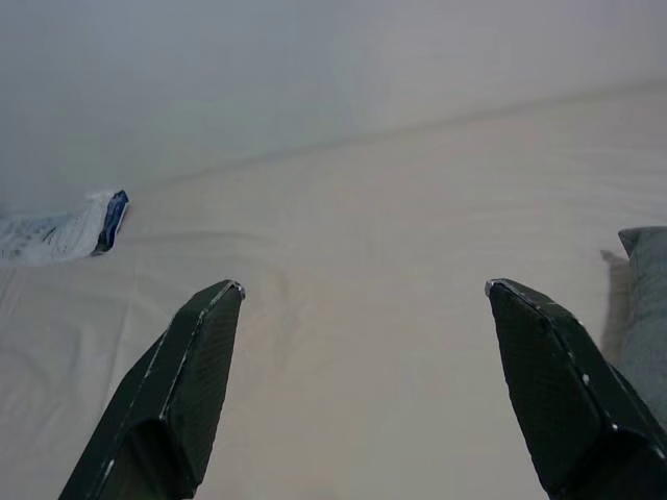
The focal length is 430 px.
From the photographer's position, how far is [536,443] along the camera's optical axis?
85mm

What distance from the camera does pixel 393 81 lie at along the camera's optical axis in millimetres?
864

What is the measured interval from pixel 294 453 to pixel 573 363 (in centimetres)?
39.3

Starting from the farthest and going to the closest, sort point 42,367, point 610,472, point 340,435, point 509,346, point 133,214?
1. point 133,214
2. point 42,367
3. point 340,435
4. point 509,346
5. point 610,472

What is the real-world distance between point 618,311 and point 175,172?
32.31 inches

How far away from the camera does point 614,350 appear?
0.443 meters

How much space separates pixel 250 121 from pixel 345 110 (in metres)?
0.196

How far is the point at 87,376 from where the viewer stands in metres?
0.565

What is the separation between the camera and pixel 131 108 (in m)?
0.815

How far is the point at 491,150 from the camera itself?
2.690 ft

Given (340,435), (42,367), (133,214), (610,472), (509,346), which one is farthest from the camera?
(133,214)

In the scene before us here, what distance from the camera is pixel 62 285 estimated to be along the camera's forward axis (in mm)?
745

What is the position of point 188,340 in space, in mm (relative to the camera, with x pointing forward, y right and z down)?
(79, -28, 17)

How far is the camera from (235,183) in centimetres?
84.4

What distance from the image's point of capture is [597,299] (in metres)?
0.501

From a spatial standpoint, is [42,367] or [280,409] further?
[42,367]

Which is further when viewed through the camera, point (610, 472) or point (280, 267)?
point (280, 267)

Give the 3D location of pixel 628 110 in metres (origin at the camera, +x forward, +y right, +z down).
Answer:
(0.895, 0.621, -0.290)

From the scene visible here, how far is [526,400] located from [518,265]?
51.6 cm

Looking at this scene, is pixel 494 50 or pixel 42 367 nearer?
pixel 42 367

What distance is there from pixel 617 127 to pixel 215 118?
2.638ft

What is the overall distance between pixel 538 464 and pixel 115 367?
597mm

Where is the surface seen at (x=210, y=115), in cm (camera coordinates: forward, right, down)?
(84.4, -25.0, -26.4)
